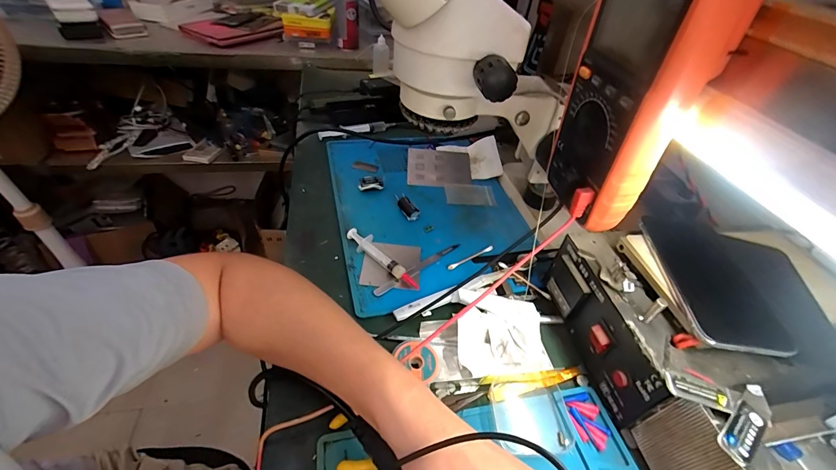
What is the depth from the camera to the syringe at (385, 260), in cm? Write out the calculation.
Opposite edges: (348, 230), (418, 288)
True span across the view ≈ 10.6 cm
Apparent span = √((418 - 348)² + (288 - 230)²) = 91 px
Focal length ≈ 360 px
Depth = focal length · true span / apparent span = 360 · 10.6 / 91 = 41.9 cm
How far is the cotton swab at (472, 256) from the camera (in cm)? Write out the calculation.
Opposite edges: (447, 269), (493, 247)
True span across the view ≈ 6.3 cm
Apparent span = √((493 - 447)² + (269 - 247)²) = 51 px
Depth = focal length · true span / apparent span = 360 · 6.3 / 51 = 44.5 cm
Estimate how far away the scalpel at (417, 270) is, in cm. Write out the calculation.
Opposite edges: (374, 295), (459, 244)
True span across the view ≈ 11.6 cm
Apparent span = √((459 - 374)² + (295 - 244)²) = 99 px
Depth = focal length · true span / apparent span = 360 · 11.6 / 99 = 42.2 cm
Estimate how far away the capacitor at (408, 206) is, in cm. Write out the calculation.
Opposite edges: (397, 196), (417, 219)
True span across the view ≈ 4.2 cm
Apparent span = √((417 - 397)² + (219 - 196)²) = 30 px
Depth = focal length · true span / apparent span = 360 · 4.2 / 30 = 50.4 cm
